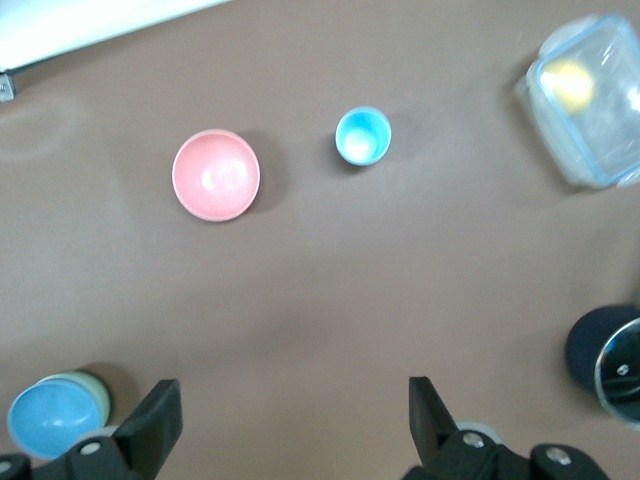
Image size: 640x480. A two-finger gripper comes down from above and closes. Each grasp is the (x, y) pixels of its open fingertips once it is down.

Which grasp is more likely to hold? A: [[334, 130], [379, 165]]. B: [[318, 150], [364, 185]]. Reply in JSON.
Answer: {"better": "A", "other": "slips"}

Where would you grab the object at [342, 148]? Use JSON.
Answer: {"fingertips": [[334, 134], [388, 149]]}

